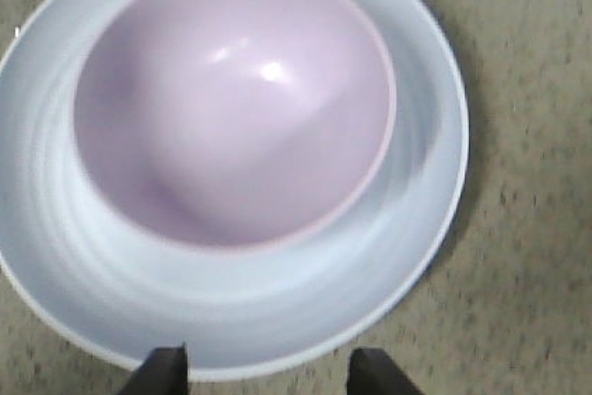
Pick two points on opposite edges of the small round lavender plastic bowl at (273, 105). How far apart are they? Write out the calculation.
Physical size ≈ 12.9 cm
Endpoints: (73, 105), (395, 105)
Apparent size = 395 − 73 = 322 px
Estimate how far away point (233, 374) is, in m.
0.27
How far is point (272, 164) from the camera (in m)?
0.32
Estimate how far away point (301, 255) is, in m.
0.30
